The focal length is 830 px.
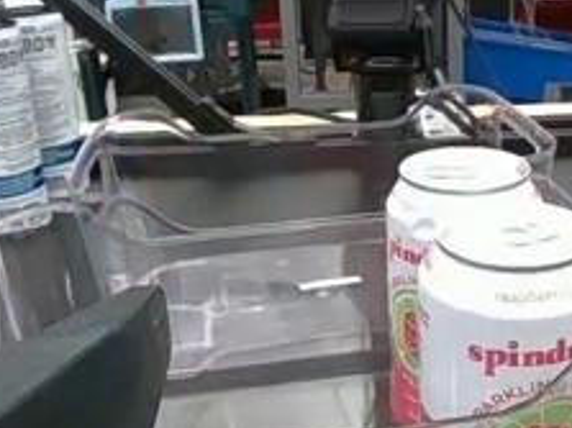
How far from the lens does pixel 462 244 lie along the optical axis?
0.892 ft

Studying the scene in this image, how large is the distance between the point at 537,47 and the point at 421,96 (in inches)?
60.61

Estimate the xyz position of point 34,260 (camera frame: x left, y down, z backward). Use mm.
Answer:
(167, 30, -589)

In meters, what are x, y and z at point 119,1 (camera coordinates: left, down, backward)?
(0.456, -0.597, -2.365)

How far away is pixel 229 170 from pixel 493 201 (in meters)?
0.462

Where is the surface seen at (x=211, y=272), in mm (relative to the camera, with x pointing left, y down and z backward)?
(42, 34, -501)

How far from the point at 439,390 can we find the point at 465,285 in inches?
1.63

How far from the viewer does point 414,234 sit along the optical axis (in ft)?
0.988

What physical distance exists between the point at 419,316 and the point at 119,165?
1.705ft

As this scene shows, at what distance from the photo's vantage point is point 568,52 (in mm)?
2147

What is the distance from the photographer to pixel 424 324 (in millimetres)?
285

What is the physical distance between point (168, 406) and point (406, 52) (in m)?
0.429

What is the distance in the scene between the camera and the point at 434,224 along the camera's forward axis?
297 mm

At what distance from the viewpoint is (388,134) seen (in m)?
0.741

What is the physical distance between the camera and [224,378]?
0.441m

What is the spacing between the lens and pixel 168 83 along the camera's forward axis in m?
0.739

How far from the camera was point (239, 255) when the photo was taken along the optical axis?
50.9 cm
